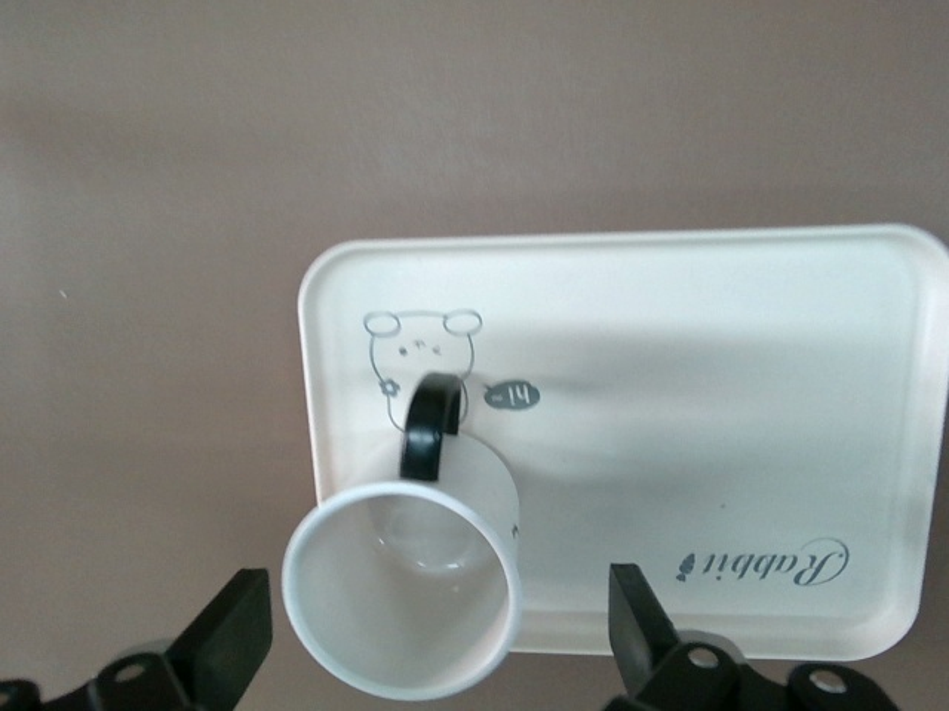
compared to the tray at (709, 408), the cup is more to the left in this shot.
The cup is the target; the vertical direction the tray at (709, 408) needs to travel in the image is down.
